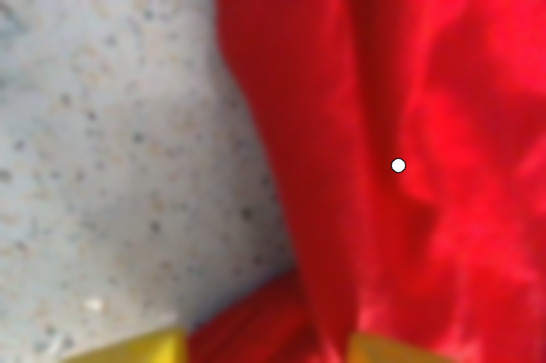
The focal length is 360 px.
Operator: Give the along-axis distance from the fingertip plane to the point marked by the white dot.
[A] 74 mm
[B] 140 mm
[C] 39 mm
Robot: C
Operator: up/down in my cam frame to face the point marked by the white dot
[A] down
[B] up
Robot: B
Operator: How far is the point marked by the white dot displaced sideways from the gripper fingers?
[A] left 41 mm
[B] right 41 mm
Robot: B
